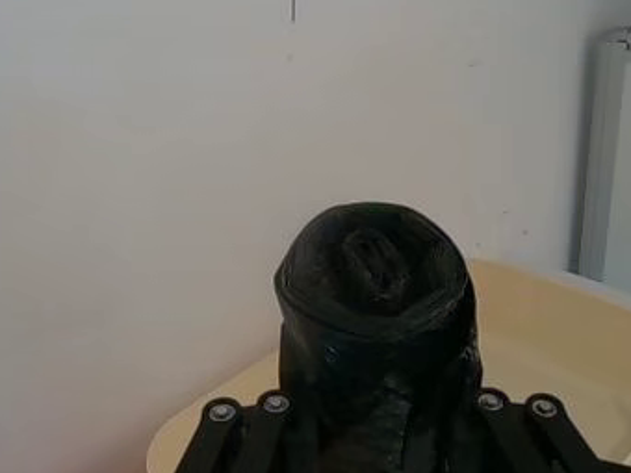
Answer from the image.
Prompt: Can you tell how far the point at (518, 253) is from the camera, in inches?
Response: Approx. 33.4 inches

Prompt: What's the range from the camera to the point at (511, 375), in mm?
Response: Approx. 627 millimeters

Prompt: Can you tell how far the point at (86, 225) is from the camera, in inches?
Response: Approx. 17.4 inches

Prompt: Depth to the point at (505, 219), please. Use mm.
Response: Approx. 812 millimeters

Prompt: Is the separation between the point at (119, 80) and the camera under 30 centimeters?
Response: No

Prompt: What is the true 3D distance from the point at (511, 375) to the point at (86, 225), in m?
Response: Approx. 0.381 meters

